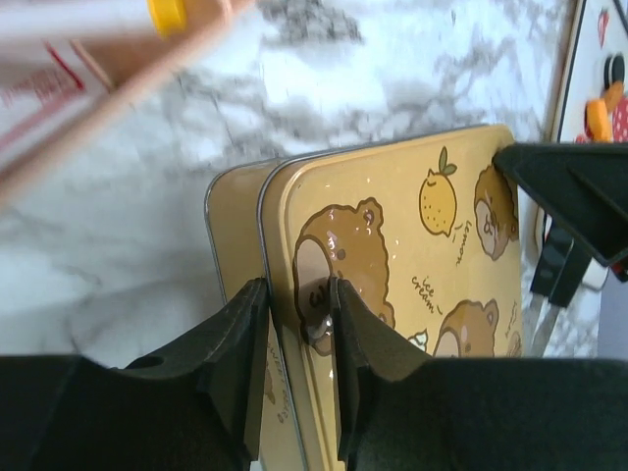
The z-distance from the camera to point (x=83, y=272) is 145 millimetres.
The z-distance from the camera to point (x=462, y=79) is 297 millimetres.
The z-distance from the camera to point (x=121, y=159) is 149 millimetres.
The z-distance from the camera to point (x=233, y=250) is 156 millimetres.
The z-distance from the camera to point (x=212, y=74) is 170 millimetres.
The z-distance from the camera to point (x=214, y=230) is 164 millimetres.
